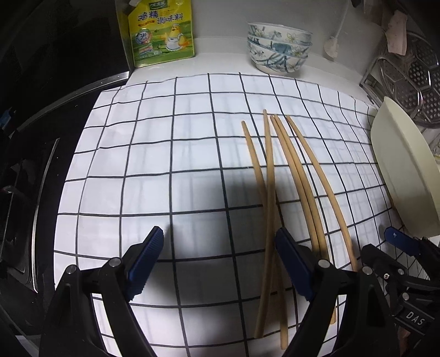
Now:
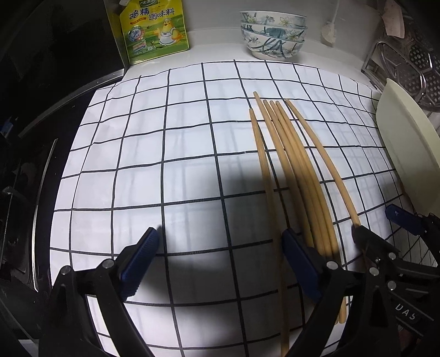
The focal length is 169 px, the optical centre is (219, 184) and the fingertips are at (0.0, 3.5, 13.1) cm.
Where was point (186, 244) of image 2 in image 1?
[193, 251]
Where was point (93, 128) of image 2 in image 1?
[98, 131]
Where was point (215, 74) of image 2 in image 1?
[221, 86]
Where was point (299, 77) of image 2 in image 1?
[300, 93]
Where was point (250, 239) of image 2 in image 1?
[251, 247]
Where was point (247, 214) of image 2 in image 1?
[249, 225]
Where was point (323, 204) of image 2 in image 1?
[316, 217]
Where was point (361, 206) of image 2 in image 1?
[351, 219]
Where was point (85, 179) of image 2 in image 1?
[92, 184]
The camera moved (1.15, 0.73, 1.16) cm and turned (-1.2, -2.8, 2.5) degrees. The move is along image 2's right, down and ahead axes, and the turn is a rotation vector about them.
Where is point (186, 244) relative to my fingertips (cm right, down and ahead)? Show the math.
Match in image 1: (193, 251)
Lens distortion: small
With the camera's turn undone = (193, 251) rotated by (1.2, 2.8, -2.5) degrees = (204, 247)
Shift in x = 204 − 186 = 18 px
Pixels from centre = 204 − 219 = -15 px
Depth = (focal length × move right − pixels from centre × move ahead) / shift = (169 × 1.15 − (-15) × 1.16) / 18 = (194.35 − (-17.4)) / 18 = 211.75 / 18 = 11.8 cm
Right of the camera ≈ -2.5 cm
Down from the camera ≈ 4.5 cm
From the fingertips = (right, down, depth) − fingertips = (-2.5, 4.5, 11.8) − (0.0, 3.5, 13.1) = (-2.5, 1.0, -1.3) cm
Between the fingers? maybe
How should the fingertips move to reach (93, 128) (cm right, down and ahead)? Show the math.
Match in image 1: (98, 131)
Lens distortion: too large to triangulate
Depth by eye ≈ 15.8 cm
Right of the camera ≈ -15.8 cm
Down from the camera ≈ -7.0 cm
From the fingertips = (right, down, depth) − fingertips = (-15.8, -7.0, 15.8) − (0.0, 3.5, 13.1) = (-15.8, -10.5, 2.7) cm
Between the fingers? no
